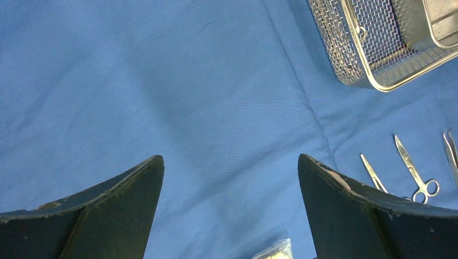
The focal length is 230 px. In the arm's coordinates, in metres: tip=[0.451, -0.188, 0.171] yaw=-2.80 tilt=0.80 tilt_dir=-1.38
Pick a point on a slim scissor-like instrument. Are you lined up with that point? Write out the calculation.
Slim scissor-like instrument: at (422, 184)
Spot straight below the gripper: (212, 133)
Gap right in the picture ≈ 0.333 m
Gap up in the picture ≈ -0.091 m
Picture right, in the arm's axes = (cos(yaw), sin(yaw)) = (cos(-2.80), sin(-2.80)) = (-0.942, -0.335)
Picture up, in the arm's axes = (-sin(yaw), cos(yaw)) = (0.335, -0.942)
Move = gap right * picture right + gap up * picture up = 0.333 * (-0.942, -0.335) + (-0.091) * (0.335, -0.942) = (-0.344, -0.026) m
New position = tip + move = (0.451, -0.188) + (-0.344, -0.026) = (0.107, -0.214) m
Distance to move = sqrt((-0.344)^2 + (-0.026)^2) = 0.345 m
Lined up (within 0.02 m)? 0.345 >= 0.02, so no
